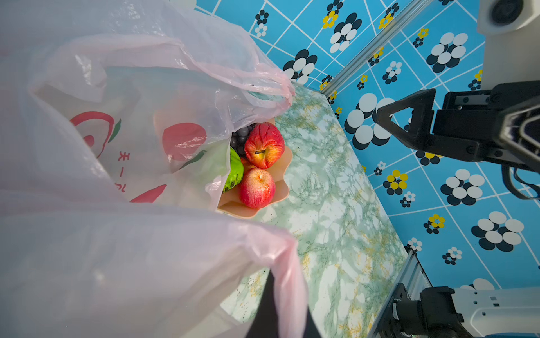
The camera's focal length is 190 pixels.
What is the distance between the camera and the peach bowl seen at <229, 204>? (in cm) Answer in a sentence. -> In this image, the depth of the peach bowl seen at <229, 204> is roughly 28.4 cm.
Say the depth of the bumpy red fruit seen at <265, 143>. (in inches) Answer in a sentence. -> The distance between the lens and the bumpy red fruit seen at <265, 143> is 11.9 in.
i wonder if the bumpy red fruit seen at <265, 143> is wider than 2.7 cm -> Yes
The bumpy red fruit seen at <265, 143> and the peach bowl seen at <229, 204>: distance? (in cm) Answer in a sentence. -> The vector from the bumpy red fruit seen at <265, 143> to the peach bowl seen at <229, 204> has a length of 10.3 cm.
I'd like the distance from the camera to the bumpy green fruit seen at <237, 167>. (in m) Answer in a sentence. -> In camera coordinates, the bumpy green fruit seen at <237, 167> has a depth of 0.270 m.
